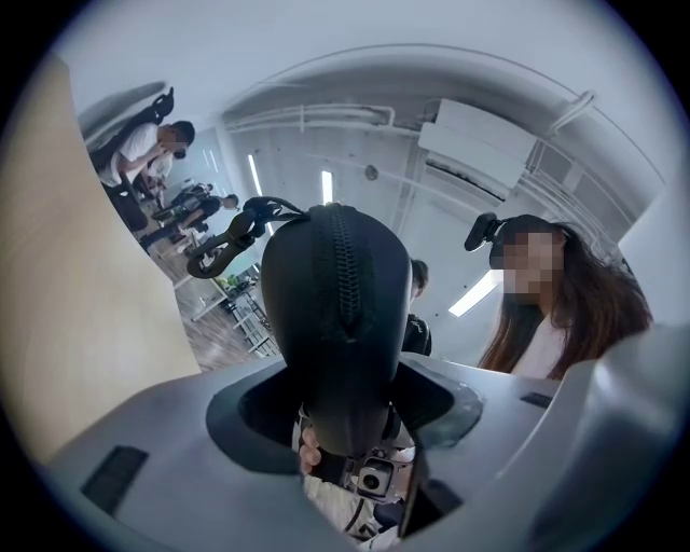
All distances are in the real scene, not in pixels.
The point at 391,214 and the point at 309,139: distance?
Just about 2.43 m.
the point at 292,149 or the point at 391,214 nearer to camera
The point at 391,214.
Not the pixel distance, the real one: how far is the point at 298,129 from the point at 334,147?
Just about 1.22 m.
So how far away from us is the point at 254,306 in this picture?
4.55 m or so.
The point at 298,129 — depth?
Depth: 2.88 m.
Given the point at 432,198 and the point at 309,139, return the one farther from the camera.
It's the point at 309,139.
